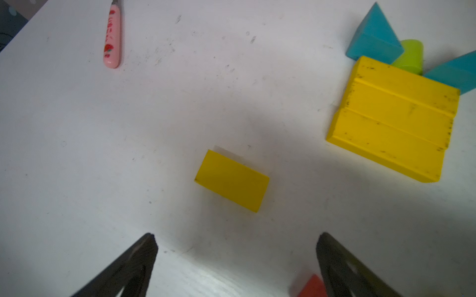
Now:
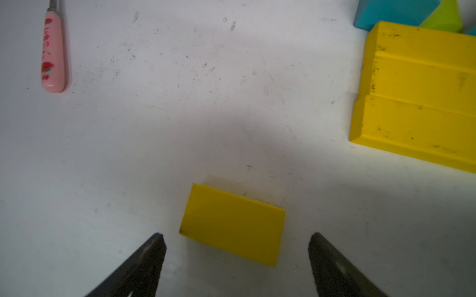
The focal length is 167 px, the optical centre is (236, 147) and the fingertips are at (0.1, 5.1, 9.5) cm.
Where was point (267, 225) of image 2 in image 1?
[256, 185]
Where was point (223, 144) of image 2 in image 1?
[233, 127]
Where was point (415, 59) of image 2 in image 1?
[382, 88]
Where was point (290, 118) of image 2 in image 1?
[285, 116]
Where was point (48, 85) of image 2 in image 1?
[108, 62]
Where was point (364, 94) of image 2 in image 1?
[341, 107]
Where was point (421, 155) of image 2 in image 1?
[373, 157]
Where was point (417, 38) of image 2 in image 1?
[387, 73]
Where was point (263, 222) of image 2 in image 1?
[254, 182]
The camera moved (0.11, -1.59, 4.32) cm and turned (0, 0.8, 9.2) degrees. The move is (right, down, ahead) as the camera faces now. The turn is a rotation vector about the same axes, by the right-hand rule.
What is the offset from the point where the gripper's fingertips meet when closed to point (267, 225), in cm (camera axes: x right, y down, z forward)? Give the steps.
In image 1: (256, 185)
Lens distortion: small
Corrected for the turn = (256, 185) rotated by (0, -0.8, -9.2) degrees = (259, 181)
Shift in y = 181 - 225 = -44 px
Pixels from centre = 181 - 147 = 34 px
Depth = (focal length * move down - pixels from centre * move ahead) / shift = (167 * (-1.59) - 34 * 4.32) / (-44) = (-265.53 - 146.88) / (-44) = -412.41 / (-44) = 9.4 cm
Right of the camera ~ 1.8 cm
Down from the camera ~ 4.1 cm
From the fingertips = (right, down, depth) - fingertips = (1.8, 4.1, 9.4) - (0.1, 5.1, 9.5) = (1.7, -1.0, -0.1) cm
If I closed now, would that point be between the fingertips? yes
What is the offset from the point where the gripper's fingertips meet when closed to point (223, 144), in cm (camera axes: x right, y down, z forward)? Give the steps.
In image 1: (233, 127)
Lens distortion: small, but non-square pixels can throw off triangulation
Depth by eye ~ 12.7 cm
Right of the camera = (x - centre x) * depth / focal length = (223 - 236) * 12.7 / 167 = -1.0 cm
Down from the camera = (y - centre y) * depth / focal length = (144 - 147) * 12.7 / 167 = -0.2 cm
From the fingertips = (right, down, depth) - fingertips = (-1.0, -0.2, 12.7) - (0.1, 5.1, 9.5) = (-1.1, -5.3, 3.2) cm
If I closed now, would that point be between the fingertips? no
